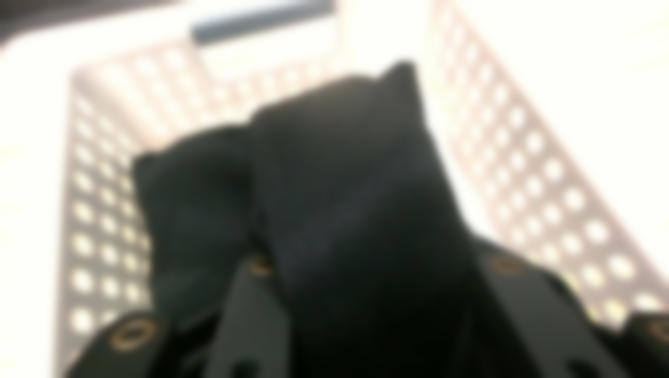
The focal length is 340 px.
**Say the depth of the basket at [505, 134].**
roughly 17.2 cm

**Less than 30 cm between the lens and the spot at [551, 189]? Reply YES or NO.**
YES

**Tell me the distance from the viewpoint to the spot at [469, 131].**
roughly 20.0 cm

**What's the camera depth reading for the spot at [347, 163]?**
roughly 8.4 cm

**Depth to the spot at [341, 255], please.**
roughly 7.1 cm

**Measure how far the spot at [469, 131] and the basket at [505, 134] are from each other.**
roughly 3.0 cm

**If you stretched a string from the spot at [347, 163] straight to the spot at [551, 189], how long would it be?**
roughly 11.6 cm

